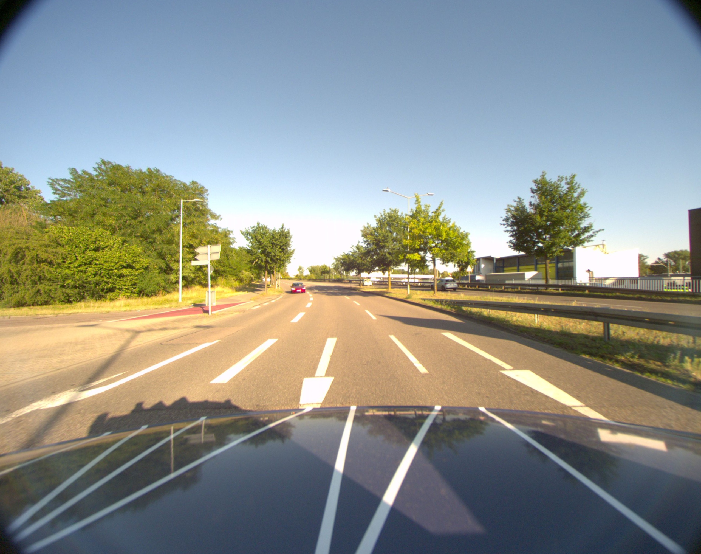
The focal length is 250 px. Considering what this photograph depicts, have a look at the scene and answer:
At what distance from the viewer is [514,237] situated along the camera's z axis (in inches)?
900

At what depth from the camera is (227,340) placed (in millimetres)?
7560

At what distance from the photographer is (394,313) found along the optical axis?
40.5 ft

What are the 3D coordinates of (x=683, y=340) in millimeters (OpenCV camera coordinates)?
(5112, 975, 3729)

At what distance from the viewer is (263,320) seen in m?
11.2

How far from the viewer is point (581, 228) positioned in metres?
19.5

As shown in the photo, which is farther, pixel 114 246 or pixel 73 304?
pixel 114 246

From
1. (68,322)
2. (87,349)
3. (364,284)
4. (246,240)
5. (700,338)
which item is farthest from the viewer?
(364,284)

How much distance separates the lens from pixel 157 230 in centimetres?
2433

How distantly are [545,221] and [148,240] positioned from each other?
116ft

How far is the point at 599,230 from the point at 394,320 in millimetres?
19410

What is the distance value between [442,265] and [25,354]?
21.2 m

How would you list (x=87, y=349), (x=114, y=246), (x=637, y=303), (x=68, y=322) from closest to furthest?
(x=87, y=349), (x=68, y=322), (x=637, y=303), (x=114, y=246)

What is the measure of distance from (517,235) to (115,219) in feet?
126

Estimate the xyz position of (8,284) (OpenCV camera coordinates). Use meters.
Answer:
(-21.14, 0.48, 15.79)

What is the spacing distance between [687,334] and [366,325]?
7276 millimetres

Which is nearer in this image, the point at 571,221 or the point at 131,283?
the point at 571,221

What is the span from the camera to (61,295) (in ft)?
55.0

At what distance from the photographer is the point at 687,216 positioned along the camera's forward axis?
20.0 metres

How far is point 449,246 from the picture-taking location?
17992 millimetres

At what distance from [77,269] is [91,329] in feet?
38.6

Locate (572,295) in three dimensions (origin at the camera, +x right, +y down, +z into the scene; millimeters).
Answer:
(16133, 1321, 17867)

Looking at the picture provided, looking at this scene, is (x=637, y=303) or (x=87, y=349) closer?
(x=87, y=349)
